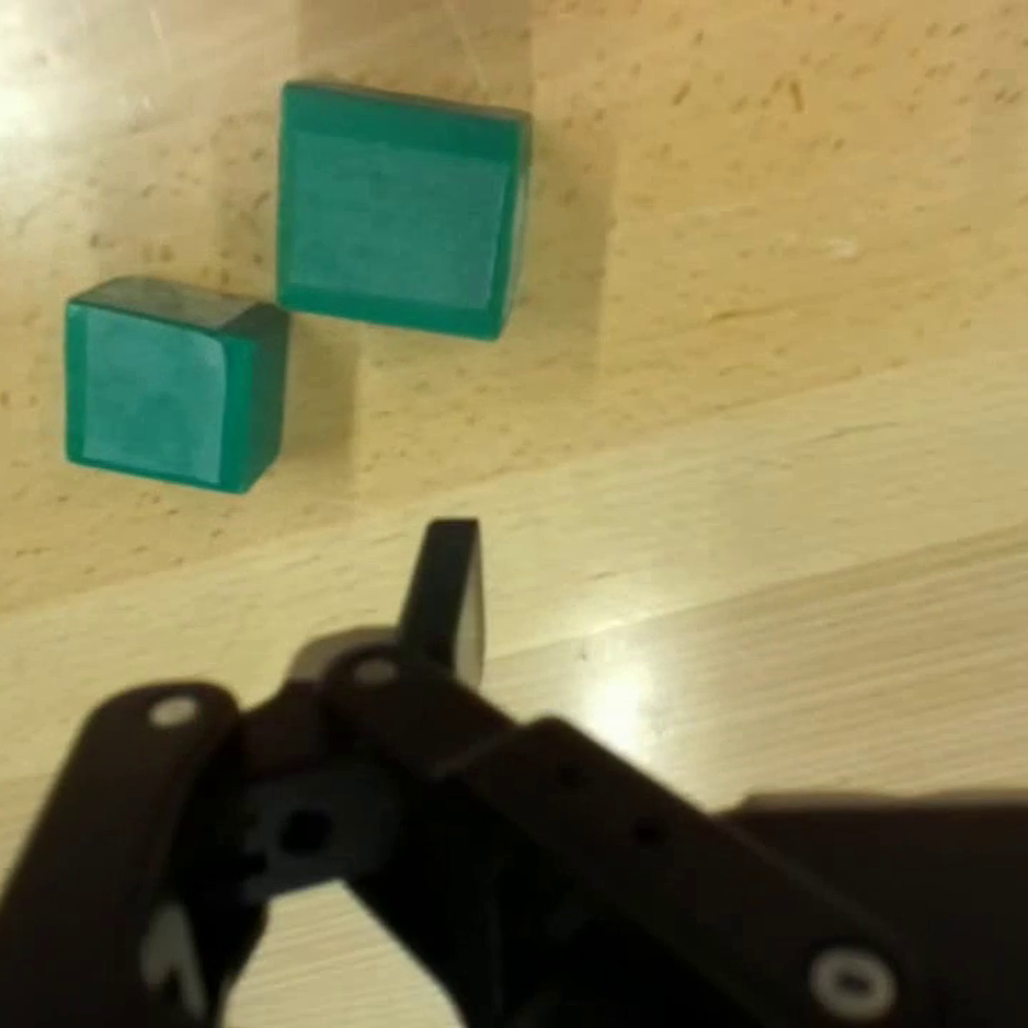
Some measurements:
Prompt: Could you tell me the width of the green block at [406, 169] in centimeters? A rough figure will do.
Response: 4 cm.

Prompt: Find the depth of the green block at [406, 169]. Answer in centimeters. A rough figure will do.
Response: 17 cm.

